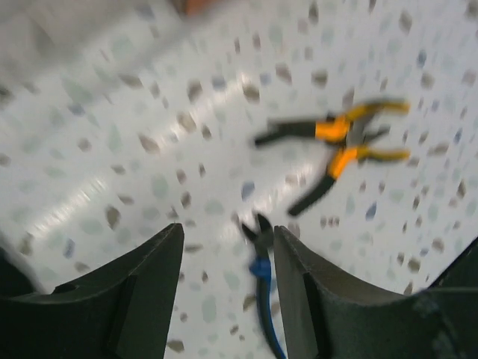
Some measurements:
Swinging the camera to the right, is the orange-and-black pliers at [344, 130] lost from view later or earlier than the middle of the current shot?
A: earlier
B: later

B

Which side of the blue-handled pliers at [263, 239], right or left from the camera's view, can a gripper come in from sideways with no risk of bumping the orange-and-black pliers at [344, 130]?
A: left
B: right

A

